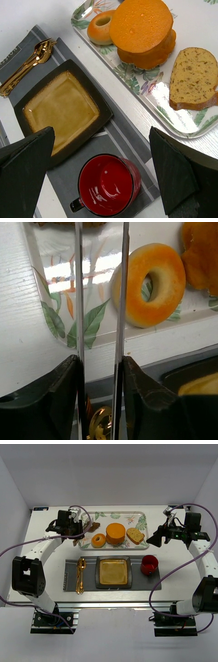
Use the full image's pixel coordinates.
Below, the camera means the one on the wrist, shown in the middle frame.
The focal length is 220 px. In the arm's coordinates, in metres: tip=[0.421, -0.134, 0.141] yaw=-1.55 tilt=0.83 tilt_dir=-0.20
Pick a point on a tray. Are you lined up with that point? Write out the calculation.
Tray: pixel (54, 263)
Where the gripper would land if lowered straight down: (81, 342)
Gap right in the image ≈ -0.031 m
Gap up in the image ≈ 0.094 m
Image right, in the arm's axes = (cos(yaw), sin(yaw)) = (cos(-1.55), sin(-1.55)) = (0.021, -1.000)
Image up, in the arm's axes = (-sin(yaw), cos(yaw)) = (1.000, 0.021)
Move = gap right * image right + gap up * image up = -0.031 * (0.021, -1.000) + 0.094 * (1.000, 0.021) = (0.093, 0.033) m
New position = tip + move = (0.421, -0.134) + (0.093, 0.033) = (0.514, -0.101) m
Length of the move = sqrt(0.093^2 + 0.033^2) = 0.099 m
Lined up (within 0.02 m)? 0.099 >= 0.02, so no
